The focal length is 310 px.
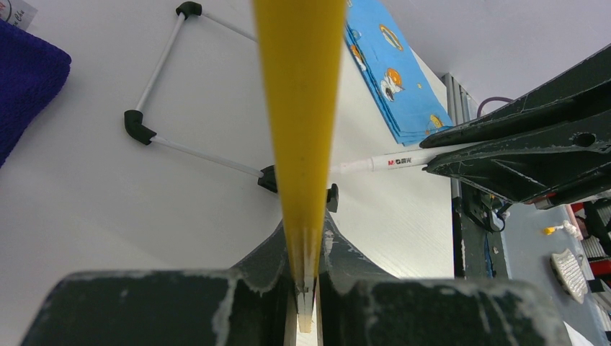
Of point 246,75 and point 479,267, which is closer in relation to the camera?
point 246,75

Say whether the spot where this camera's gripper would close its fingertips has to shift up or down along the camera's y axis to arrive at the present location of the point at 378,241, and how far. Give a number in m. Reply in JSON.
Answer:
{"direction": "down", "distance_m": 0.051}

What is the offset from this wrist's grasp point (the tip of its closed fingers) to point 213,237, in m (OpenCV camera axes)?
(-0.064, 0.025, 0.063)

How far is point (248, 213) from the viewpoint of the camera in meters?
0.24

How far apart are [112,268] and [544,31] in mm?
808

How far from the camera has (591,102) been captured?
17.9cm

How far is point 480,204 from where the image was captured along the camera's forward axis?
19.57 inches

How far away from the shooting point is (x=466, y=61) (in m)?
0.70

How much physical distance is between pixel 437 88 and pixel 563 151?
1.620ft

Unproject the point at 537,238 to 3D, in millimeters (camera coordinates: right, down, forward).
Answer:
(463, 132, 625)

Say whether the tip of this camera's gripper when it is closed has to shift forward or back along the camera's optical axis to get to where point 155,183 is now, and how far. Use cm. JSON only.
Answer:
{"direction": "forward", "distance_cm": 5.4}

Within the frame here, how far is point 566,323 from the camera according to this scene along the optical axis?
532 mm

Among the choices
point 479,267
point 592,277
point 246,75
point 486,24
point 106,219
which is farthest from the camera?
point 592,277

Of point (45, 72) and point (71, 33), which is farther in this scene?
point (71, 33)

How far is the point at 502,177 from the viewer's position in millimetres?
211

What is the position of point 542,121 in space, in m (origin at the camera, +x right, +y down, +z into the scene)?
(0.142, -0.032, 0.188)

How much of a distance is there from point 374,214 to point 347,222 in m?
0.04

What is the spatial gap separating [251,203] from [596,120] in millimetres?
221

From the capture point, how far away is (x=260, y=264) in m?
0.08

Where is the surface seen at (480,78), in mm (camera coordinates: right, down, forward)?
(399, -223, 721)

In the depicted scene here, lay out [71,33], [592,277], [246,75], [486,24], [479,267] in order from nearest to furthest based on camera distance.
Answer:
[71,33]
[246,75]
[479,267]
[486,24]
[592,277]

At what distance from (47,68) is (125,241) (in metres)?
0.11

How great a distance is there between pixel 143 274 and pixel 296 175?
29 millimetres

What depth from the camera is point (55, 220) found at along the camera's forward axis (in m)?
0.16

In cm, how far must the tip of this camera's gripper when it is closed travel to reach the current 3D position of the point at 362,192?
19.4

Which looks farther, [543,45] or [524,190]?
[543,45]

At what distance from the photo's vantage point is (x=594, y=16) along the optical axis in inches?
22.99
